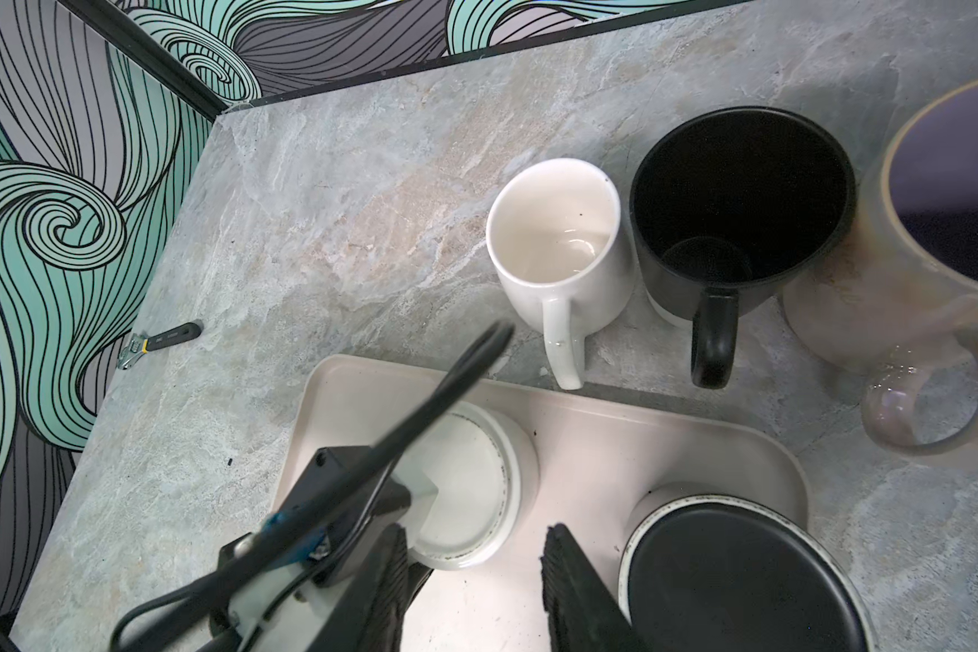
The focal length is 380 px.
To grasp the black mug seen at column 742, row 205, the jaws have to slide right.
The side of the gripper that the handle seen at column 716, row 322 is on is the right.
The hand-frame displacement from the fingertips to the big white ceramic mug seen at column 533, row 217 is 0.047 m right, 0.034 m up and 0.210 m forward.
On the wrist cam picture, the handle seen at column 716, row 322 is away from where the fingers aim, vertically, by 0.012 m up.
In the pointing direction, the distance still to close between the jaws and the black mug seen at column 742, row 205 is 0.171 m.
